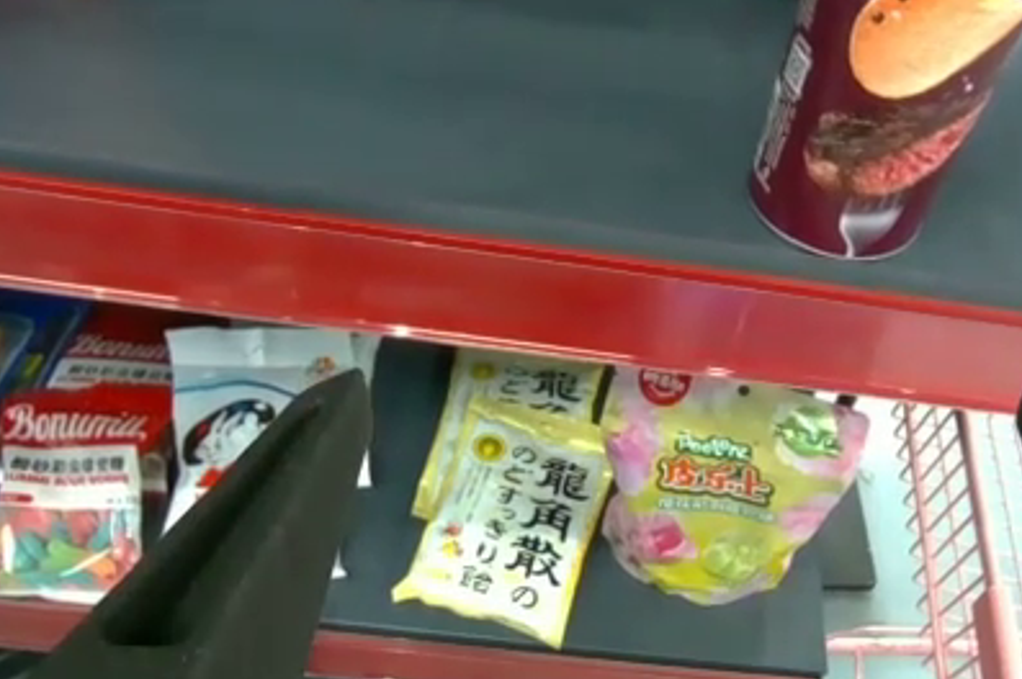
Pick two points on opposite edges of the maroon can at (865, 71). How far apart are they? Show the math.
Actual size ≈ 6.1 cm
Endpoints: (795, 32), (968, 128)
Size in pixels = sqrt((968 - 795)^2 + (128 - 32)^2) = 198 px
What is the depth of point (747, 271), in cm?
29.7
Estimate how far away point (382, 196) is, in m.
0.290
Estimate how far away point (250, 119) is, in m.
0.307
